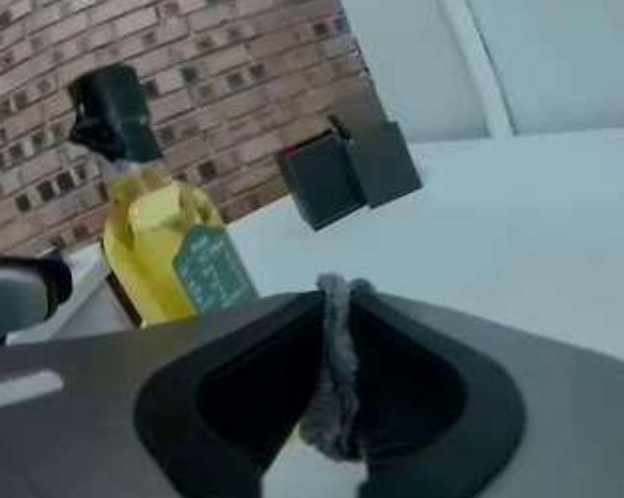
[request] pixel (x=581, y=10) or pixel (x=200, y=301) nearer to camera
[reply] pixel (x=200, y=301)
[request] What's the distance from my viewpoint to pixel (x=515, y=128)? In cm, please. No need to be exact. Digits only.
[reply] 40
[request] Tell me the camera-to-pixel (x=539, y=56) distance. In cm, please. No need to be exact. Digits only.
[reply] 28
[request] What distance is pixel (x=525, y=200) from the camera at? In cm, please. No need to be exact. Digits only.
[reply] 24
